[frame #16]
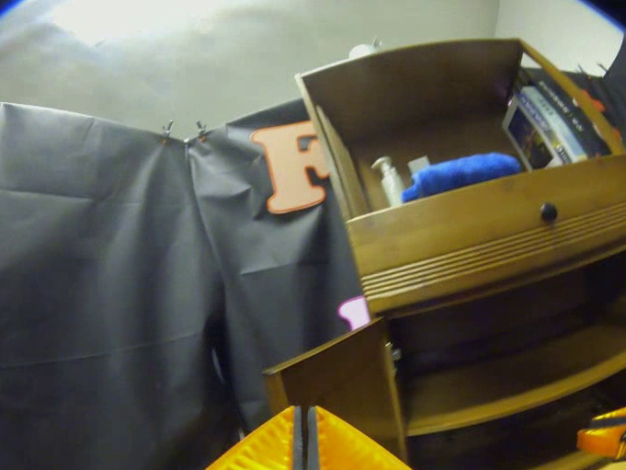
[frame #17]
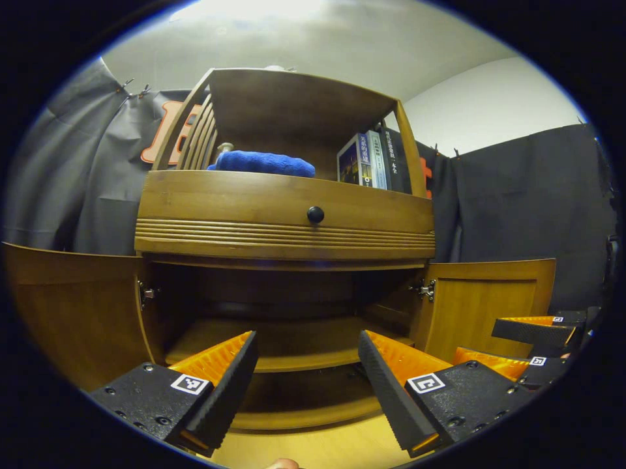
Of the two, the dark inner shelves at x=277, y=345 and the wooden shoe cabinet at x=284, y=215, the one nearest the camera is the wooden shoe cabinet.
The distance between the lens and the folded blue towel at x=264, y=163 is 34.7 centimetres.
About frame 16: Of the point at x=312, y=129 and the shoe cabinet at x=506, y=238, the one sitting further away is the point at x=312, y=129.
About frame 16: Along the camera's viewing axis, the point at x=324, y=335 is 72.8 centimetres out.
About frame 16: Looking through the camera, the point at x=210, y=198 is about 85.9 centimetres away.
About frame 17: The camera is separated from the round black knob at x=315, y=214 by 31.3 centimetres.
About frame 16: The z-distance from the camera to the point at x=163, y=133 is 87.2 centimetres.
